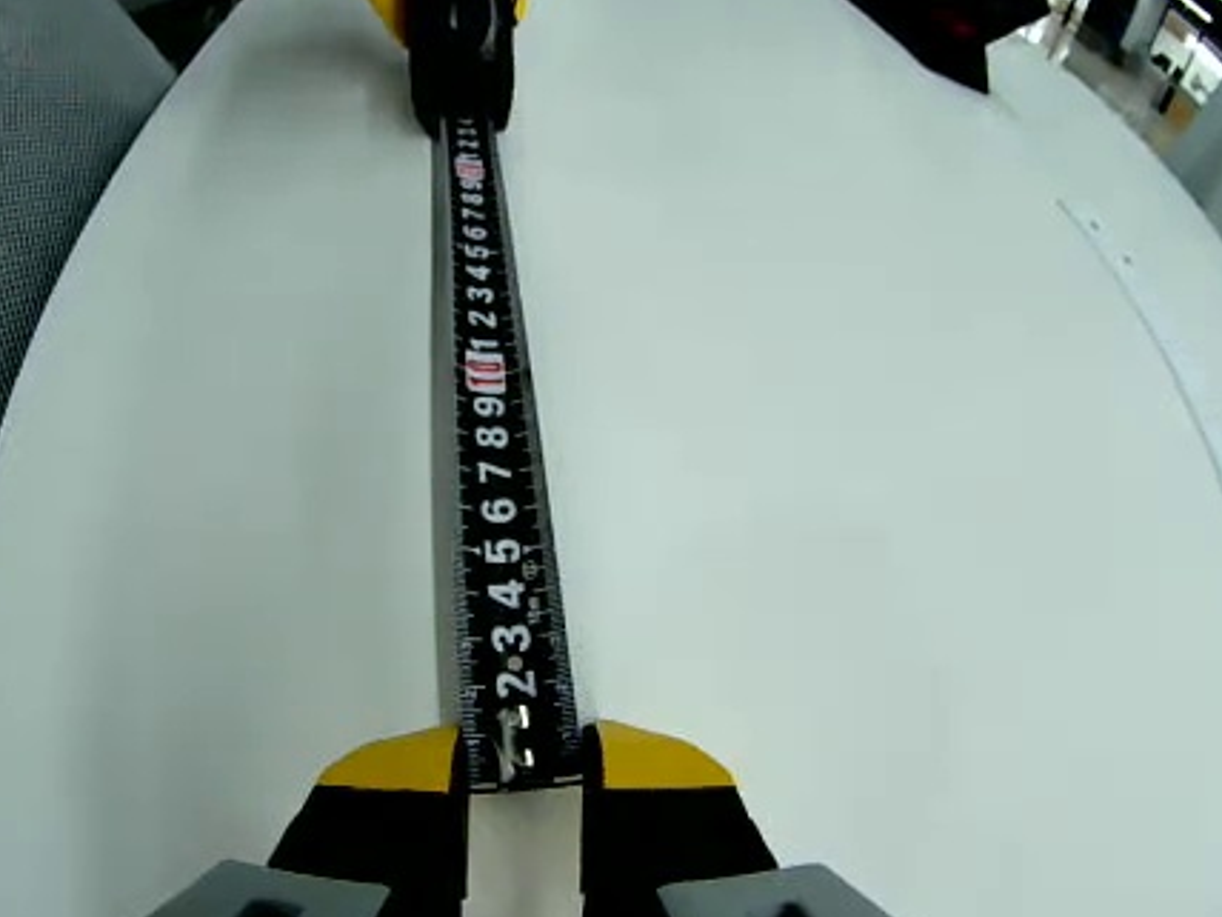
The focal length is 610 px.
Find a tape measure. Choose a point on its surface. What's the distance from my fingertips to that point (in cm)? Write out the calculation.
Where the fingertips would meet: pixel (545, 702), depth ≈ 12.5 cm
Tape measure: pixel (515, 692), depth ≈ 11.4 cm
Forward = object depth - fingertip depth = 11.4 - 12.5 = -1.1 cm
Right of the fingertips ≈ -0.7 cm
Down from the fingertips ≈ -0.8 cm
Distance = √(forward² + right² + down²) = √((-1.1)² + (-0.7)² + (-0.8)²) = 1.5 cm
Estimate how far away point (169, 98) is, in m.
0.270
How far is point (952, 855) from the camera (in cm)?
10.3
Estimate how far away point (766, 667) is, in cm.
13.4
